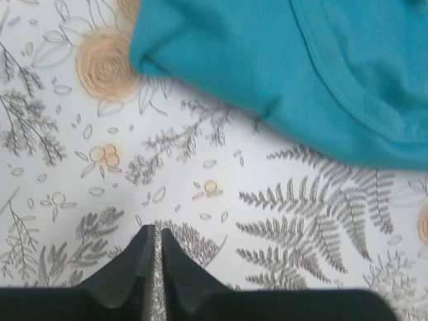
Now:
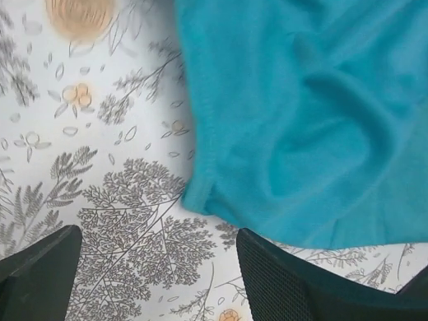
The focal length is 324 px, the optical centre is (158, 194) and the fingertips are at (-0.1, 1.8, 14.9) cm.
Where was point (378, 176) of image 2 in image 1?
out of view
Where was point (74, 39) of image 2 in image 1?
[103, 99]
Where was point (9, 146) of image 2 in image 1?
[35, 205]
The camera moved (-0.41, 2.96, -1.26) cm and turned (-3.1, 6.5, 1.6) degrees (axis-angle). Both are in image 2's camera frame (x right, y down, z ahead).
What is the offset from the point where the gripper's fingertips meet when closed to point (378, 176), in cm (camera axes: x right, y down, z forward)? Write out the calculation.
In image 1: out of view, so can't triangulate
Depth by eye ≈ 20.2 cm
Right of the camera ≈ 13.9 cm
Down from the camera ≈ -1.2 cm
Offset = (right, down, depth) - fingertips = (13.9, -1.2, 20.2) - (-0.1, 1.8, 14.9) = (14.0, -3.0, 5.3) cm
Between the fingers? no
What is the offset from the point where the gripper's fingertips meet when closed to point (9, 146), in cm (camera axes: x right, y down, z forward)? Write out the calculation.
In image 1: (35, 205)
Lens distortion: small
Without the rotation = (35, 205) rotated by (3.1, -6.5, -1.6) degrees = (-9, 192)
Disparity in y = 192 - 146 = 46 px
Pixels from centre = 192 - 194 = -2 px
Depth = (focal length * move down - pixels from centre * move ahead) / disparity = (324 * 2.96 - (-2) * (-1.26)) / 46 = (959.04 - 2.52) / 46 = 956.52 / 46 = 20.8 cm
Right of the camera ≈ -9.7 cm
Down from the camera ≈ -3.2 cm
Offset = (right, down, depth) - fingertips = (-9.7, -3.2, 20.8) - (-0.1, 1.8, 14.9) = (-9.6, -5.0, 5.9) cm
Between the fingers? no
